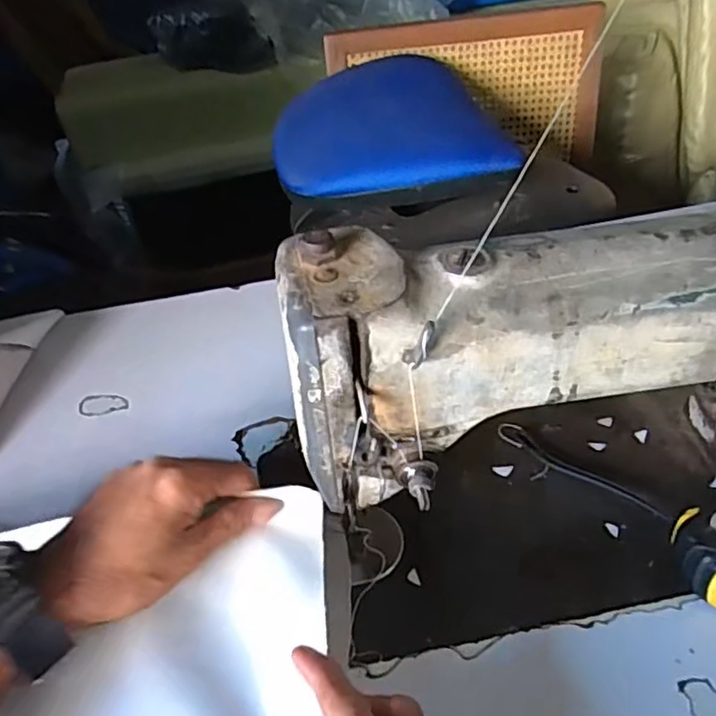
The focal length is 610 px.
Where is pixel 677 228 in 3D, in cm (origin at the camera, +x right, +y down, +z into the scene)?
(16.2, -6.6, 31.0)

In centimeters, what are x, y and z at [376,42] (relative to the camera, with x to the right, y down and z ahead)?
(3.3, -55.7, 108.2)

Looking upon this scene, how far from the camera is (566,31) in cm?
107.9

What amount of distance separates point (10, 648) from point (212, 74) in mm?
1604

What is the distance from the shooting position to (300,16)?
5.123ft

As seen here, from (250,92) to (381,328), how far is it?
1551 mm

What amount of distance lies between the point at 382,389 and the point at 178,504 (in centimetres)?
14.6

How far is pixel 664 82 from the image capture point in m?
1.482

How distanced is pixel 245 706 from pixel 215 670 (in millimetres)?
25

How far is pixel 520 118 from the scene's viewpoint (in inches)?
46.05

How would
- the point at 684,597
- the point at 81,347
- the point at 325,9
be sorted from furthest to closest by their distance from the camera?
the point at 325,9 → the point at 81,347 → the point at 684,597

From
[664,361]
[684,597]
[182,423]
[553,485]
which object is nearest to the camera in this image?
[664,361]

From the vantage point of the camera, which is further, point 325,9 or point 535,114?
point 325,9

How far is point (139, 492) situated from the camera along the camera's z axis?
35.4 cm

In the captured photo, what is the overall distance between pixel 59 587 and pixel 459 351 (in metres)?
0.235

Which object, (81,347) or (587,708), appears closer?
(587,708)

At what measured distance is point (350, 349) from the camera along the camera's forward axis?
27.4cm

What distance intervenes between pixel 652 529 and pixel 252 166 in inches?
60.67

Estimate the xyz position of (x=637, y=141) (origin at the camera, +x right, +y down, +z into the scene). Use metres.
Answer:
(0.700, -0.543, 1.535)

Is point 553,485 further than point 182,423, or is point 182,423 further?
point 182,423

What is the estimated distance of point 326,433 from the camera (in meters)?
0.309

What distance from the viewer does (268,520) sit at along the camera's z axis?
39.9cm

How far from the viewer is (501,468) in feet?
1.598
